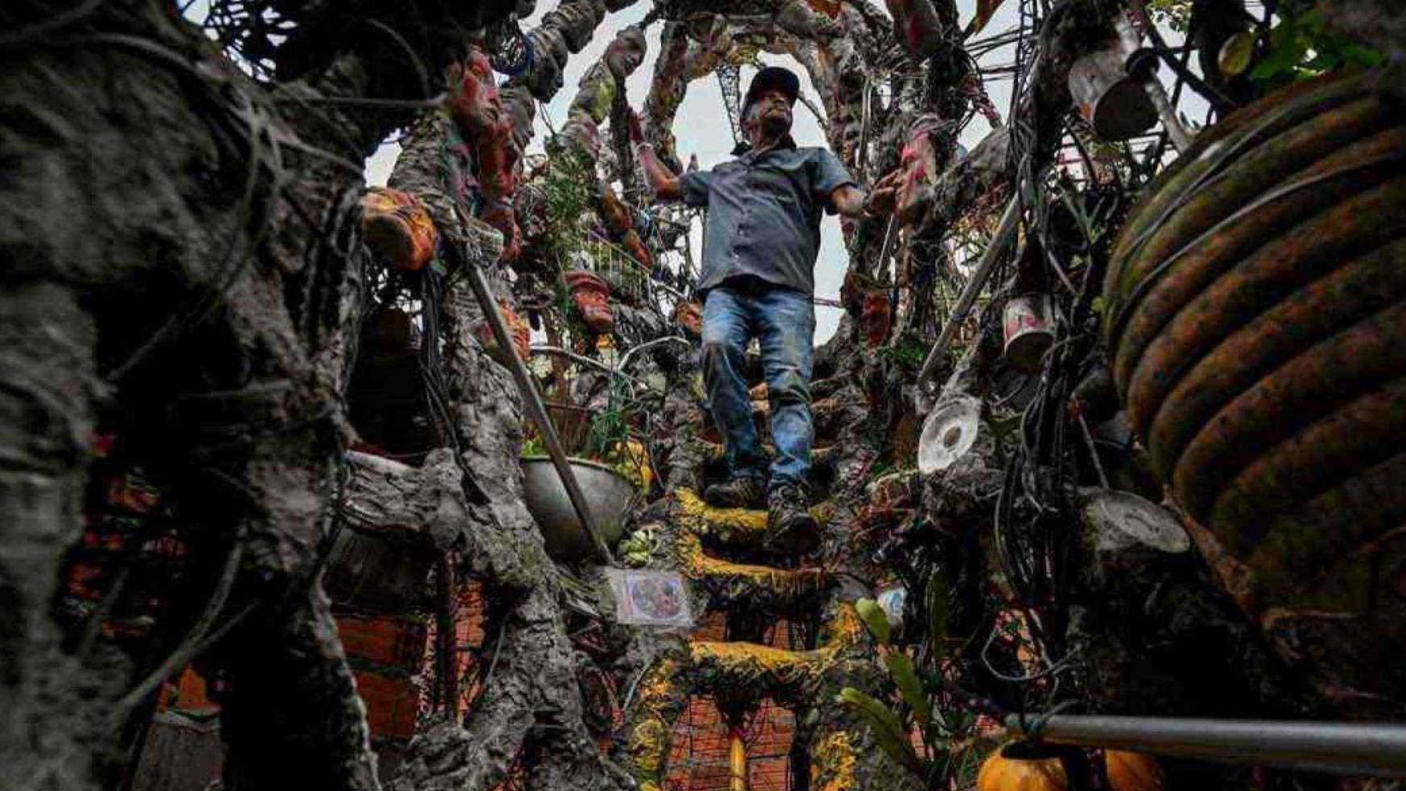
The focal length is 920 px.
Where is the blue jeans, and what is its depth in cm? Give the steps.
Location: (778, 367)
Edges: (750, 288), (773, 486)
Span in the image = √((773 − 750)² + (486 − 288)²) = 199 px
Physical span ≈ 71.7 cm
Depth = focal length × physical span ÷ span in the image = 920 × 71.7 ÷ 199 = 331.5 cm
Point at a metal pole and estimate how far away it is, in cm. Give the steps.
Location: (534, 404)
Edges: (467, 252), (606, 560)
Span in the image = √((606 − 467)² + (560 − 252)²) = 338 px
Physical span ≈ 82.7 cm
Depth = focal length × physical span ÷ span in the image = 920 × 82.7 ÷ 338 = 225.1 cm
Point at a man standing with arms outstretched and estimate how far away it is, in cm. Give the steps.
Location: (760, 296)
Edges: (760, 72), (769, 549)
Span in the image = √((769 − 760)² + (549 − 72)²) = 477 px
Physical span ≈ 178.8 cm
Depth = focal length × physical span ÷ span in the image = 920 × 178.8 ÷ 477 = 344.9 cm
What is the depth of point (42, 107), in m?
0.877
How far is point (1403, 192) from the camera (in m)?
0.852
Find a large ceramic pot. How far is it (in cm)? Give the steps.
Location: (564, 513)
Edges: (525, 494), (625, 515)
Span in the image = √((625 − 525)² + (515 − 494)²) = 102 px
Physical span ≈ 28.2 cm
Depth = focal length × physical span ÷ span in the image = 920 × 28.2 ÷ 102 = 254.4 cm
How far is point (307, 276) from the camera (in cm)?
115.2
